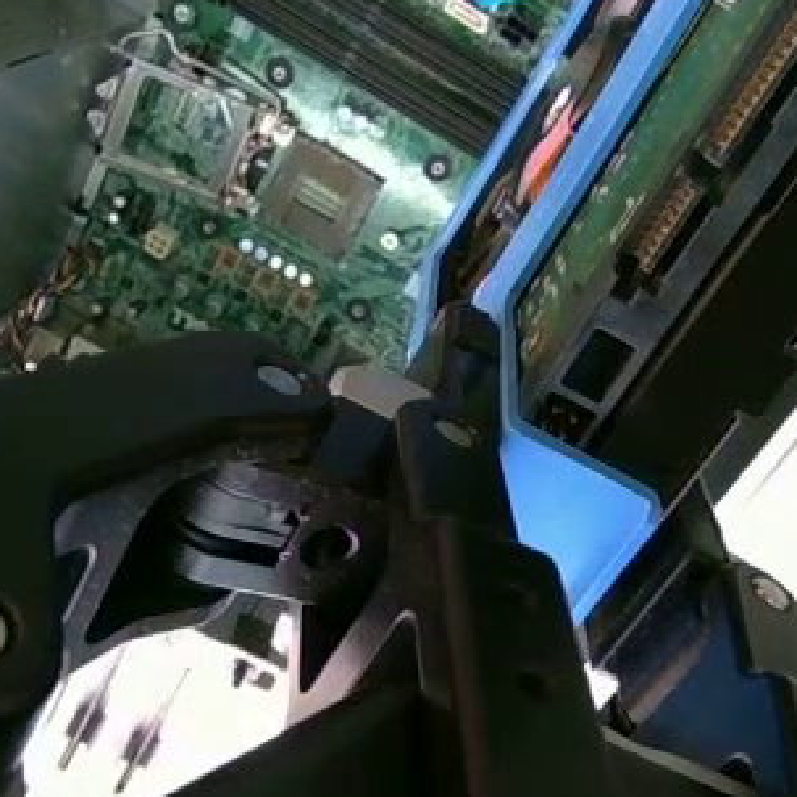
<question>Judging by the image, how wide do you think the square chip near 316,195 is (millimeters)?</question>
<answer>Just about 42 millimeters.</answer>
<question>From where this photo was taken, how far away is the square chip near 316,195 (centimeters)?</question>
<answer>44.9 centimeters, roughly.</answer>
